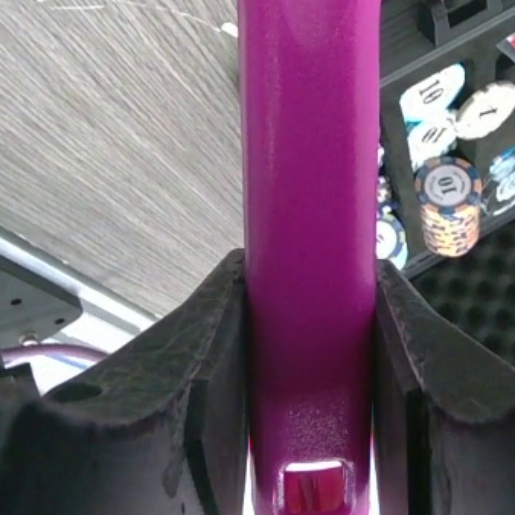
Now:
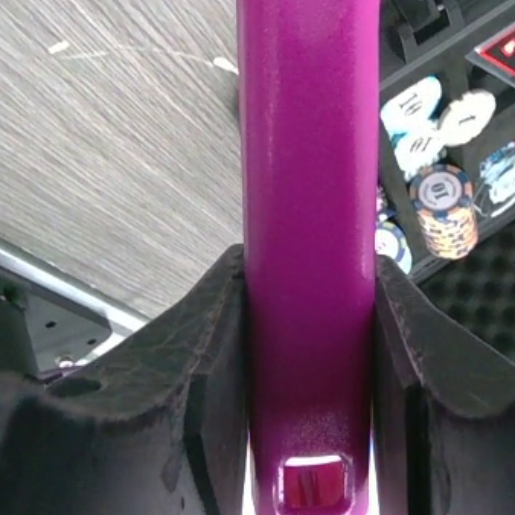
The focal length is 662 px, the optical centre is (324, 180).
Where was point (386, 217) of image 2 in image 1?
[388, 209]
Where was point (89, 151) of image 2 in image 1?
[73, 116]
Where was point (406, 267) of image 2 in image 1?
[401, 262]
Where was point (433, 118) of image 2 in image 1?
[452, 108]
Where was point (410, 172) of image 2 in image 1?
[417, 163]
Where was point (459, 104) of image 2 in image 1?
[483, 95]
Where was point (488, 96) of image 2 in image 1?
[513, 89]
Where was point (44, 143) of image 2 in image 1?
[23, 104]
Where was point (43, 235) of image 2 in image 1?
[14, 205]
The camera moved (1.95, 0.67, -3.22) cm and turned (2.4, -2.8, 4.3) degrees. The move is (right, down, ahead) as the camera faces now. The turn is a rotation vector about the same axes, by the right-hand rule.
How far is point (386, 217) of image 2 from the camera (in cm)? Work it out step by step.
Same point in image 1: (388, 209)
Lens distortion: small
Corrected for the turn = (388, 209) rotated by (-2.4, 2.8, -4.3) degrees = (424, 231)
Shift in x = 424 - 386 = 38 px
Pixels from centre = 424 - 324 = 100 px
Depth = (focal length · move right - pixels from centre · move ahead) / shift = (662 · 1.95 - 100 · (-3.22)) / 38 = (1290.9 - (-322)) / 38 = 1612.9 / 38 = 42.4 cm
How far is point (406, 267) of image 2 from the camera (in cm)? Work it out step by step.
Same point in image 1: (401, 262)
Lens distortion: small
Corrected for the turn = (401, 262) rotated by (-2.4, 2.8, -4.3) degrees = (442, 284)
Shift in x = 442 - 406 = 36 px
Pixels from centre = 442 - 324 = 118 px
Depth = (focal length · move right - pixels from centre · move ahead) / shift = (662 · 1.95 - 118 · (-3.22)) / 36 = (1290.9 - (-379.96)) / 36 = 1670.86 / 36 = 46.4 cm
